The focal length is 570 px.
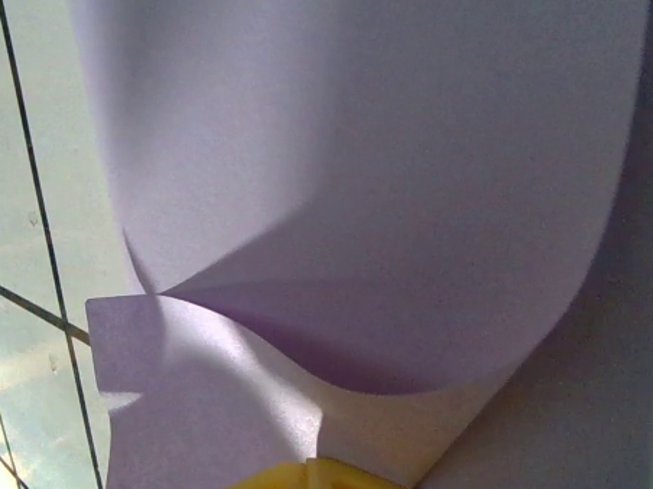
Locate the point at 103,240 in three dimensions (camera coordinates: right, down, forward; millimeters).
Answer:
(-50, -1, 125)

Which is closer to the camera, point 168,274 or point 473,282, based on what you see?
point 473,282

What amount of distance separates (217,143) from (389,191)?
1.30 inches

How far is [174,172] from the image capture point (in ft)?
0.326

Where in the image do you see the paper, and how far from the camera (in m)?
(382,147), 0.068 m

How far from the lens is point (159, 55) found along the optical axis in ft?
0.310

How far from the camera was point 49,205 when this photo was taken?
0.141m

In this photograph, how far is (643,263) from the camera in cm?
5.2

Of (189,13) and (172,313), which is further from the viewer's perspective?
(172,313)

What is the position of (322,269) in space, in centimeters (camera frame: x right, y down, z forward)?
(-0.1, 0.3, 7.9)

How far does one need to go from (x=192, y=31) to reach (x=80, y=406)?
12.1 cm

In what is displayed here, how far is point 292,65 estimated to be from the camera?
2.96 inches

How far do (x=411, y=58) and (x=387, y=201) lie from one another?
1.6cm

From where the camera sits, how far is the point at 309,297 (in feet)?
0.269

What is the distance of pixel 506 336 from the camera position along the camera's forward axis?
0.063 m

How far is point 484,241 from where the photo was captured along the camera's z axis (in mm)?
62

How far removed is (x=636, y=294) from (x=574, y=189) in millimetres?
11
